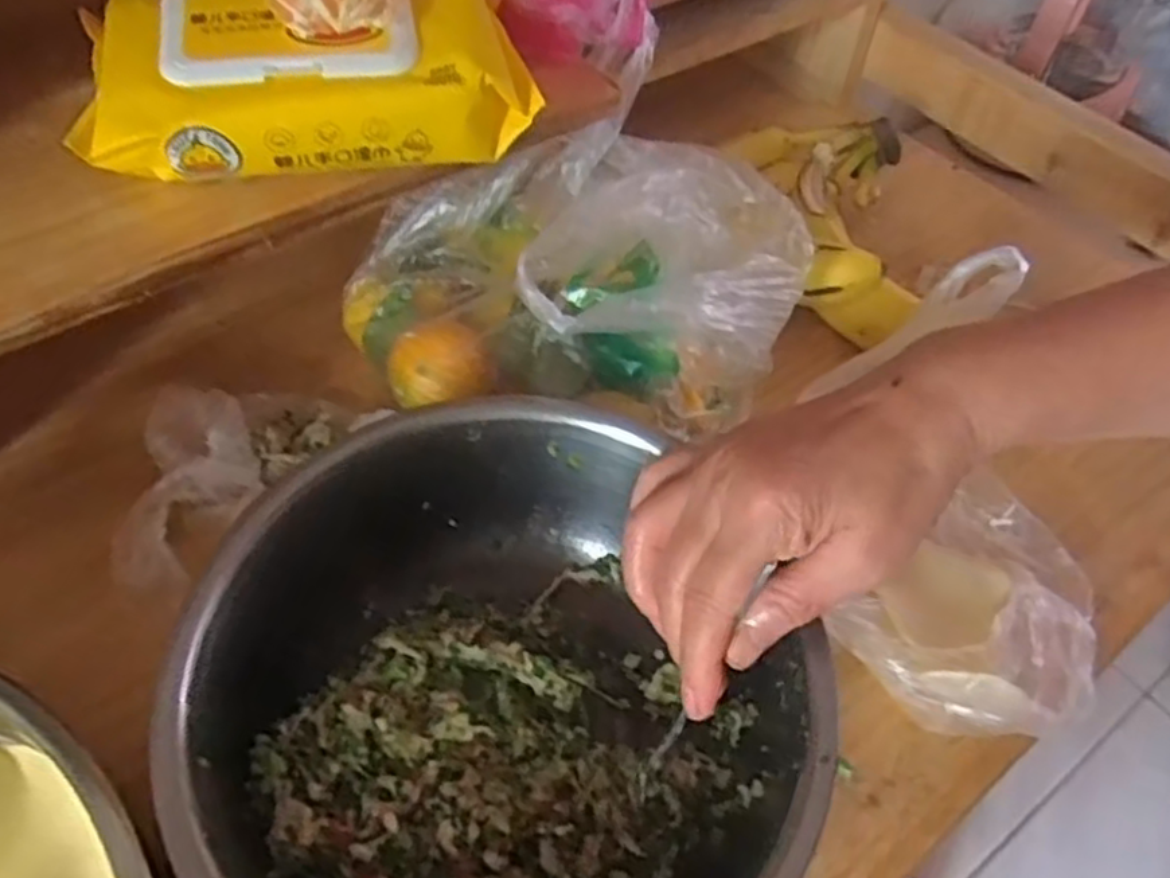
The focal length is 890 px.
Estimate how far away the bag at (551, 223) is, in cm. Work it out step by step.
Endpoints: (396, 404), (759, 174)
Real span ≈ 21.2 cm
Span in pixels = √((759 - 396)² + (404 - 174)²) = 430 px
Depth = focal length × real span / span in pixels = 890 × 21.2 / 430 = 43.9 cm
